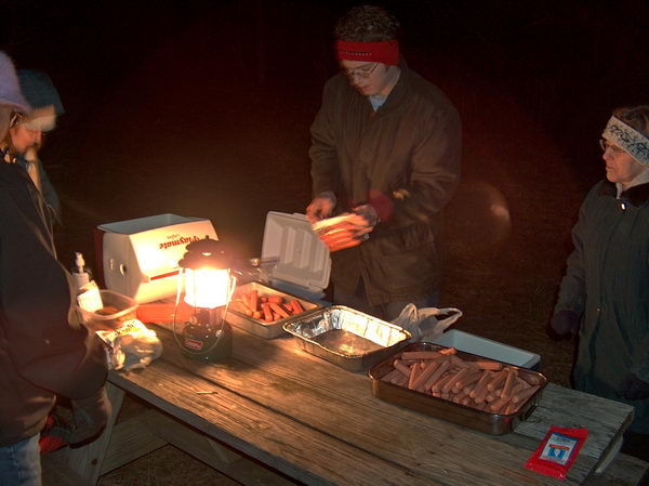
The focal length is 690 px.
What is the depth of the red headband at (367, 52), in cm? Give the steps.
Edges: (336, 52), (399, 52)
Actual size ≈ 19.7 cm
Apparent size = 399 − 336 = 63 px
Distance = focal length × actual size / apparent size = 690 × 19.7 / 63 = 215.8 cm
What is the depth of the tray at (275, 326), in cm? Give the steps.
Edges: (237, 286), (310, 312)
Actual size ≈ 24.1 cm
Apparent size = √((310 − 237)² + (312 − 286)²) = 77 px
Distance = focal length × actual size / apparent size = 690 × 24.1 / 77 = 216.0 cm
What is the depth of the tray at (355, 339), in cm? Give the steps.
Edges: (283, 326), (410, 340)
Actual size ≈ 36.9 cm
Apparent size = √((410 − 283)² + (340 − 326)²) = 128 px
Distance = focal length × actual size / apparent size = 690 × 36.9 / 128 = 198.9 cm
